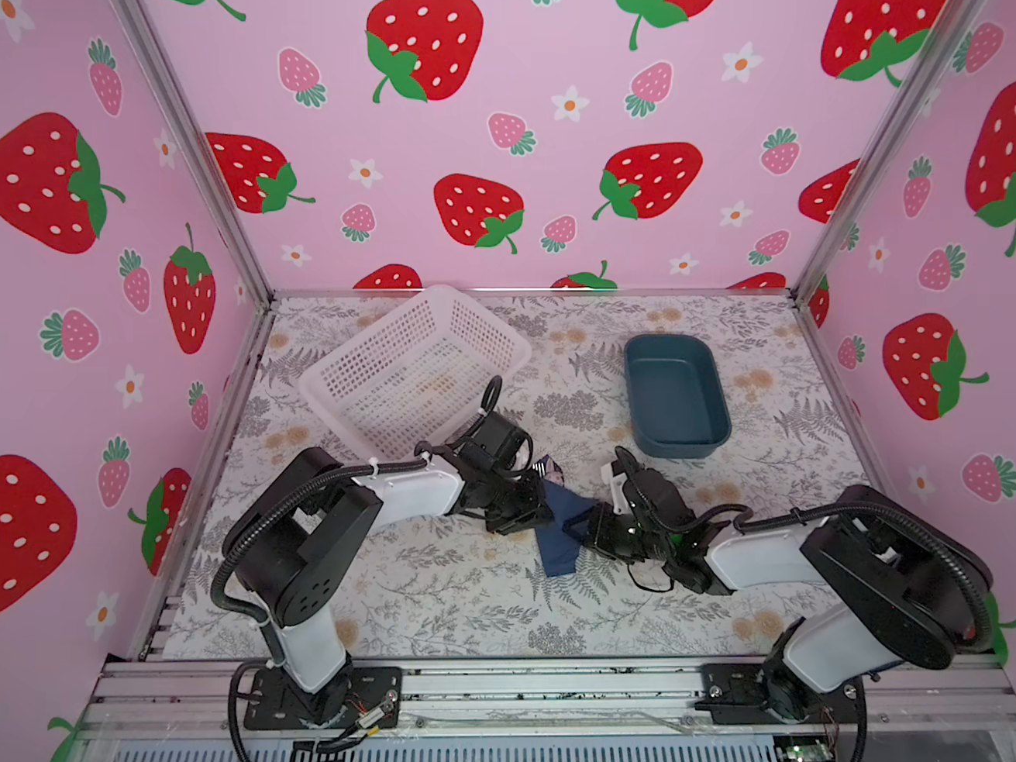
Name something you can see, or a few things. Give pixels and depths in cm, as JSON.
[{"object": "white perforated plastic basket", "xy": [407, 384], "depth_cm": 107.9}, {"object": "teal plastic tray", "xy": [673, 385], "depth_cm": 108.4}, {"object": "aluminium base rail", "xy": [538, 694], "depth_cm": 77.0}]
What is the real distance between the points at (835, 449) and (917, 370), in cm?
18.5
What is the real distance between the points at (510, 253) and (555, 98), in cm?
33.6
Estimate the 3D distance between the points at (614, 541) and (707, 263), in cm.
68.7
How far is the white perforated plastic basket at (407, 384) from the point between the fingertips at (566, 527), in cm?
40.0
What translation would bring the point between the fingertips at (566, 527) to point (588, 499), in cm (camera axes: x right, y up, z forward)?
3.9, 3.6, 2.9
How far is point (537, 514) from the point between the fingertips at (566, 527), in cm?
10.5
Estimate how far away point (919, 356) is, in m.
0.93
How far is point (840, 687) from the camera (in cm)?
61.3
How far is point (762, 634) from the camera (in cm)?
80.8
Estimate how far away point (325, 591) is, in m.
0.50
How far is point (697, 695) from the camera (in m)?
0.76
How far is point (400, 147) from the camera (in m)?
1.02
